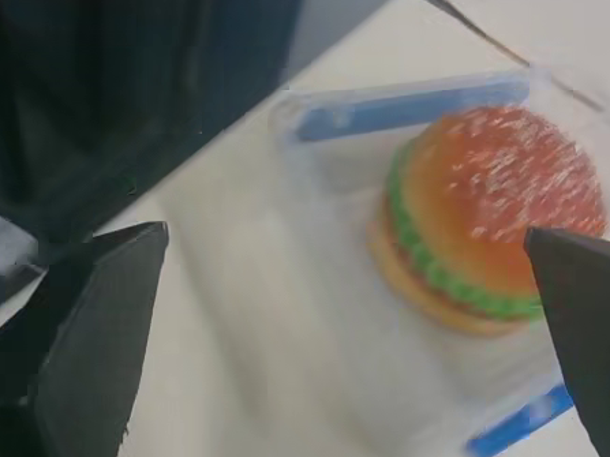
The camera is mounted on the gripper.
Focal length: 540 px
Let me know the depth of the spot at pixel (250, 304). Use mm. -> Somewhere near 225 mm.
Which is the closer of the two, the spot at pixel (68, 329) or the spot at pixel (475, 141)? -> That would be the spot at pixel (68, 329).
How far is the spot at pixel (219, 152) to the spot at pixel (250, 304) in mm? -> Roughly 75 mm in a straight line.
